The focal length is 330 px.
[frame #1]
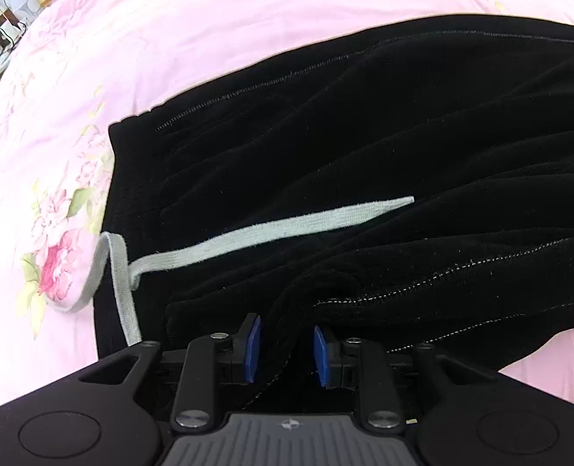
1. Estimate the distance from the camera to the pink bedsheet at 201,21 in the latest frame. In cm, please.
38.0
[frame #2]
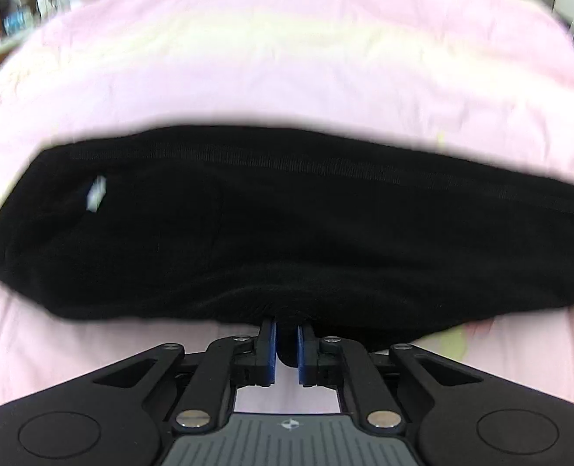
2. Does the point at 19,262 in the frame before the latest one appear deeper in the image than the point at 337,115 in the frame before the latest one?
Yes
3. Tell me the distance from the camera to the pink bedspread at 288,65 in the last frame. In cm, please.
48.6
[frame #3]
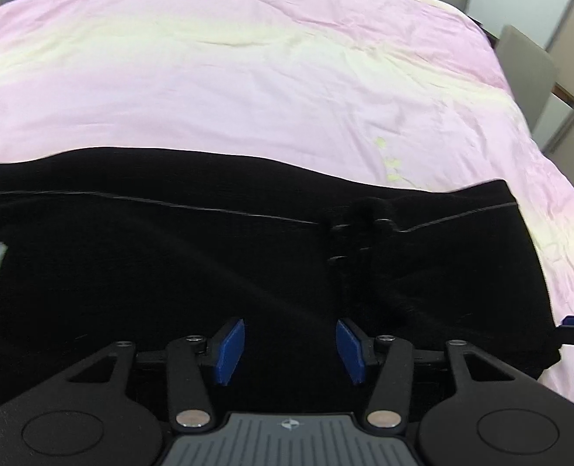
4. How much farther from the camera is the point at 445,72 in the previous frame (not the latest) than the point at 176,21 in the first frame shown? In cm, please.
11.2
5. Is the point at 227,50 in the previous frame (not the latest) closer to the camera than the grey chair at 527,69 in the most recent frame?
Yes
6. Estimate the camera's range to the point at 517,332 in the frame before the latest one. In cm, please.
25.3
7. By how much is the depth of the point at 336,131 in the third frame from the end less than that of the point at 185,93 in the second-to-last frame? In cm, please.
21.4
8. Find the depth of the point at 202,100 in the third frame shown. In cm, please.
38.7
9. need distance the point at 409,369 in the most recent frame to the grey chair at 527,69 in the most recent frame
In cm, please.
144.6
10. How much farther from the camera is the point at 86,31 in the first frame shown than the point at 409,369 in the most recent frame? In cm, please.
41.2
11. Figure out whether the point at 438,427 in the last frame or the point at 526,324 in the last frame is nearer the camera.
point at 438,427 in the last frame
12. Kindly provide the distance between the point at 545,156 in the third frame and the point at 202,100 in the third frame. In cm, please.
193.5
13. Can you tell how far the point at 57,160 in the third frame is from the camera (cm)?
22.8
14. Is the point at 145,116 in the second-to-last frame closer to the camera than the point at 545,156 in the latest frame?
Yes
